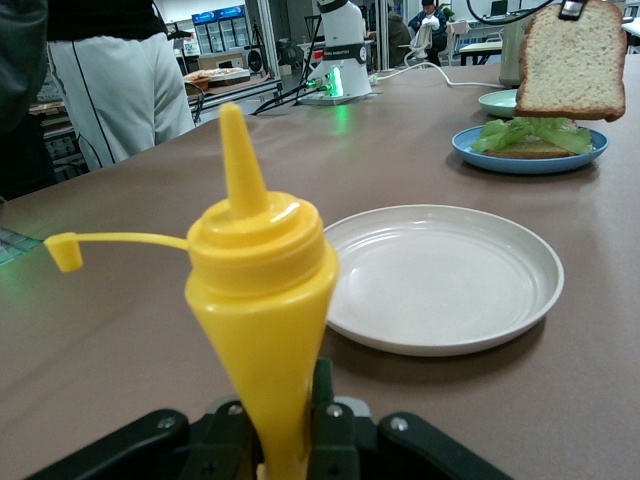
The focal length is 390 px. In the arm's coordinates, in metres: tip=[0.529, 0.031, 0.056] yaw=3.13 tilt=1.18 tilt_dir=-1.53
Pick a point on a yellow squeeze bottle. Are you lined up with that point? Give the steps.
Yellow squeeze bottle: pixel (261, 284)
Spot straight below the gripper: (317, 467)
Error right in the image ~ 0.005 m (measured parallel to the ground, though from here the point appears left of the landing spot)
Error up in the image ~ -0.038 m (measured parallel to the ground, though from here the point appears above the landing spot)
Image right, in the arm's axes = (cos(yaw), sin(yaw)) = (cos(3.13), sin(3.13)) = (-1.000, 0.012)
Image up, in the arm's axes = (-sin(yaw), cos(yaw)) = (-0.012, -1.000)
Move = error right * image right + error up * image up = 0.005 * (-1.000, 0.012) + (-0.038) * (-0.012, -1.000) = (-0.005, 0.038) m
New position = tip + move = (0.529, 0.031) + (-0.005, 0.038) = (0.524, 0.069) m
Distance to move = sqrt((-0.005)**2 + 0.038**2) = 0.038 m
Lined up (within 0.02 m)? 0.038 >= 0.02, so no
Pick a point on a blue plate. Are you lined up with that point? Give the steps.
Blue plate: pixel (507, 165)
Spot straight below the gripper: (317, 467)
Error right in the image ~ 0.244 m
Error up in the image ~ 0.352 m
Image right, in the arm's axes = (cos(yaw), sin(yaw)) = (cos(3.13), sin(3.13)) = (-1.000, 0.012)
Image up, in the arm's axes = (-sin(yaw), cos(yaw)) = (-0.012, -1.000)
Move = error right * image right + error up * image up = 0.244 * (-1.000, 0.012) + 0.352 * (-0.012, -1.000) = (-0.248, -0.349) m
New position = tip + move = (0.529, 0.031) + (-0.248, -0.349) = (0.281, -0.318) m
Distance to move = sqrt((-0.248)**2 + (-0.349)**2) = 0.428 m
Lined up (within 0.02 m)? 0.428 >= 0.02, so no
